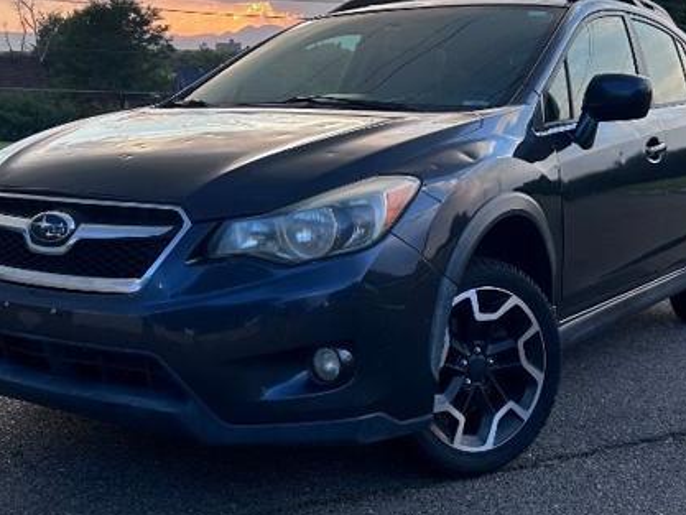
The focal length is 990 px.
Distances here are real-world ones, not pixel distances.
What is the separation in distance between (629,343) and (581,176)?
1.79m

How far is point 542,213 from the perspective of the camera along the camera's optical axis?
3.75 m

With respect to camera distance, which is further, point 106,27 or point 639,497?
point 106,27

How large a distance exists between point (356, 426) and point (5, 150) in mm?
1724

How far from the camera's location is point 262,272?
287 centimetres

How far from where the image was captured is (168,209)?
2928mm

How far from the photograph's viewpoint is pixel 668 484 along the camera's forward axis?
3489mm

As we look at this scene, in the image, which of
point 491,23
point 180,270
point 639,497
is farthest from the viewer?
point 491,23

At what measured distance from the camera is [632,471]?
3.60 m

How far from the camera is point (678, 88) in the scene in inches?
213

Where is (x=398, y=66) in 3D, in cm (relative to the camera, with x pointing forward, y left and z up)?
(429, -24, 83)

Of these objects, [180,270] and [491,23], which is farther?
[491,23]

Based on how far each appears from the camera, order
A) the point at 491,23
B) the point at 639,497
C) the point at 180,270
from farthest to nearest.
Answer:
the point at 491,23 → the point at 639,497 → the point at 180,270

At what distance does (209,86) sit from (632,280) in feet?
7.26

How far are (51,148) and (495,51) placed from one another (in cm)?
189

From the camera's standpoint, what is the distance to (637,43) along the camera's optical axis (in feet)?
16.5

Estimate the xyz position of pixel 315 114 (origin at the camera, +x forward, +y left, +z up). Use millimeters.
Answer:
(3811, 108, 553)

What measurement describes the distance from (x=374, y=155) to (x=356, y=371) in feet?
2.27

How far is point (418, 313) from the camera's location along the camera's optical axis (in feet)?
10.1

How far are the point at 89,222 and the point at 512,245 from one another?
1.63m

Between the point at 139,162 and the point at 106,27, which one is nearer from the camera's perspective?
the point at 139,162

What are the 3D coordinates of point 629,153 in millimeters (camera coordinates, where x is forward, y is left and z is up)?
(4468, -1292, 468)

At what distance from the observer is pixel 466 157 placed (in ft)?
11.1
